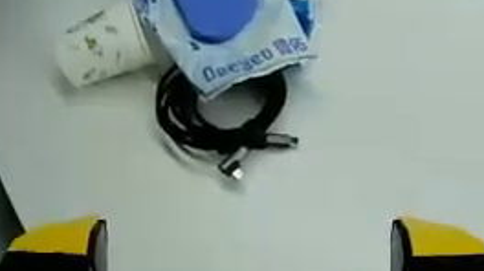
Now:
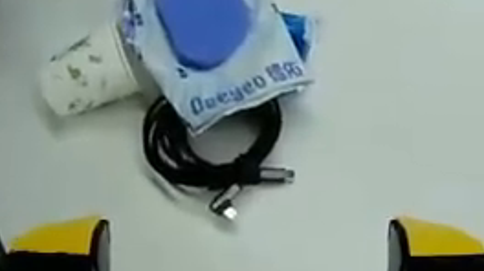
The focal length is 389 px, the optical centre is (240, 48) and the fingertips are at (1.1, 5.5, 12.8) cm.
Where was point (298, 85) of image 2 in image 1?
[302, 59]
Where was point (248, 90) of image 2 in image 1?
[256, 61]
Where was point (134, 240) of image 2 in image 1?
[144, 203]
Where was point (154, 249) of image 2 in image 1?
[163, 210]
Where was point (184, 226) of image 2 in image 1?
[193, 187]
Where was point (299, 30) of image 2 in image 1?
[304, 10]
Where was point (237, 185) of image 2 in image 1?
[245, 148]
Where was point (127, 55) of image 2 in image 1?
[142, 28]
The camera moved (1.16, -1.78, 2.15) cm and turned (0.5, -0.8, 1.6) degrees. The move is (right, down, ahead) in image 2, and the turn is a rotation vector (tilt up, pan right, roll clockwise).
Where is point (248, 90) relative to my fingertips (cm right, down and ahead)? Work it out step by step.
Same point in image 1: (256, 61)
Lens distortion: small
Without the rotation = (256, 61) rotated by (-0.5, 0.8, -1.6) degrees = (262, 64)
Parallax in y = 64 - 90 = -26 px
Pixels from centre = 64 - 48 = 16 px
Depth = (focal length * move down - pixels from centre * move ahead) / parallax = (389 * (-1.78) - 16 * 2.15) / (-26) = (-692.42 - 34.4) / (-26) = -726.82 / (-26) = 28.0 cm
Right of the camera = (x - centre x) * depth / focal length = (248 - 240) * 28.0 / 389 = 0.6 cm
Down from the camera = (y - centre y) * depth / focal length = (90 - 48) * 28.0 / 389 = 3.0 cm
From the fingertips = (right, down, depth) - fingertips = (0.6, 3.0, 28.0) - (1.1, 5.5, 12.8) = (-0.5, -2.5, 15.2) cm
Between the fingers? no
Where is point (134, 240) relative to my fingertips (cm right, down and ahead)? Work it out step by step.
Same point in image 1: (144, 203)
Lens distortion: too large to triangulate
Depth ~ 23.7 cm
Right of the camera ~ -7.3 cm
Down from the camera ~ 13.3 cm
From the fingertips = (right, down, depth) - fingertips = (-7.3, 13.3, 23.7) - (1.1, 5.5, 12.8) = (-8.4, 7.8, 10.9) cm
Between the fingers? no
